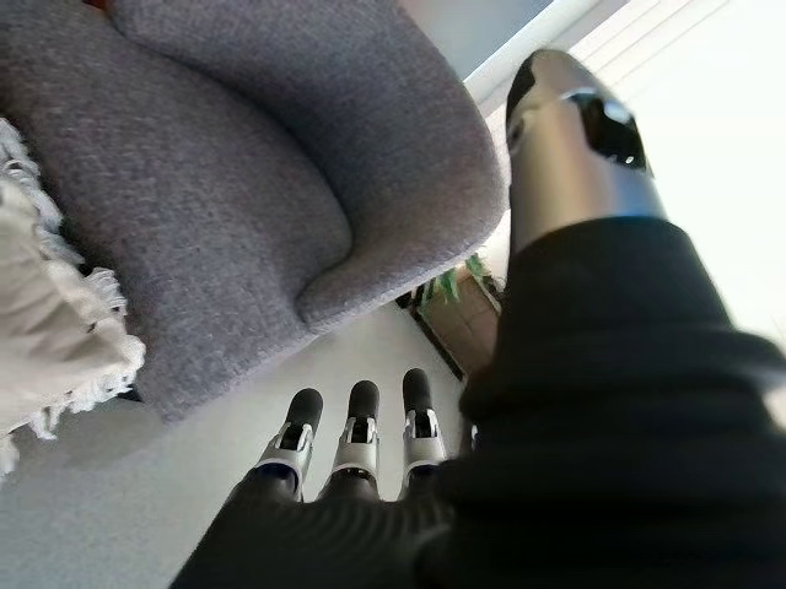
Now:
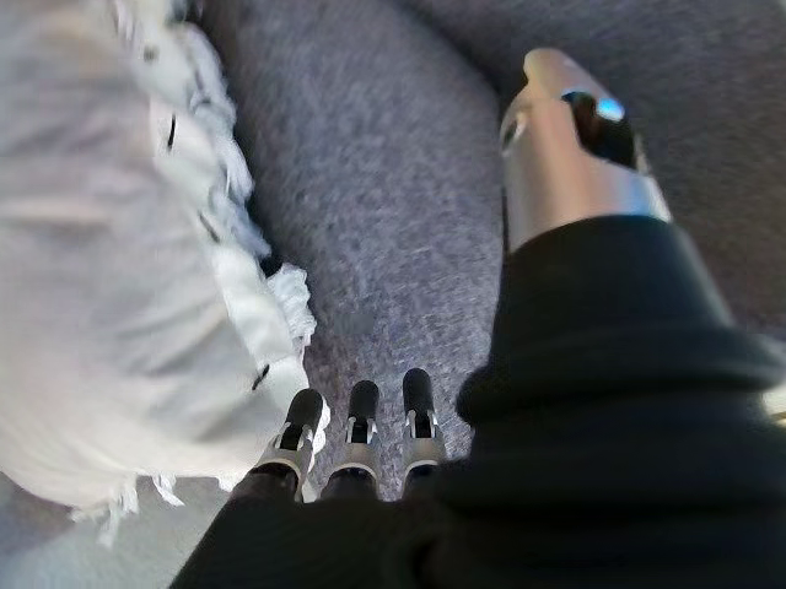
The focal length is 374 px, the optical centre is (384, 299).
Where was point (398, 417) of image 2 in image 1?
[187, 342]
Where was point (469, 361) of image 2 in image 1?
[233, 307]
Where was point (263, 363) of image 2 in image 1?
[92, 321]
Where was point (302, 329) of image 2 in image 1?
[117, 303]
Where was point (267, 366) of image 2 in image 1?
[95, 322]
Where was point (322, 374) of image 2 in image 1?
[138, 331]
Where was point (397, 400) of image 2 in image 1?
[185, 333]
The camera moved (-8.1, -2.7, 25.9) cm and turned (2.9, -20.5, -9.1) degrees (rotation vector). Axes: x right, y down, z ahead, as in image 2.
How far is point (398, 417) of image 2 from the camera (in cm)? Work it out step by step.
Match in image 1: (187, 342)
Lens distortion: small
Without the rotation = (187, 342) rotated by (-2.9, 20.5, 9.1) degrees = (330, 337)
Parallax in y = 337 - 417 = -80 px
Pixels from centre = 337 - 299 = 38 px
Depth = (focal length × move down - pixels from centre × move ahead) / parallax = (374 × (-2.7) - 38 × 25.9) / (-80) = (-1009.8 - 984.2) / (-80) = -1994 / (-80) = 24.9 cm
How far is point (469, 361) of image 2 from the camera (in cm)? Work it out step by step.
Match in image 1: (233, 307)
Lens distortion: small
Without the rotation = (233, 307) rotated by (-2.9, 20.5, 9.1) degrees = (373, 313)
Parallax in x = 373 - 469 = -96 px
Pixels from centre = 373 - 384 = -11 px
Depth = (focal length × move right - pixels from centre × move ahead) / parallax = (374 × (-8.1) - (-11) × 25.9) / (-96) = (-3029.4 - (-284.9)) / (-96) = -2744.5 / (-96) = 28.6 cm
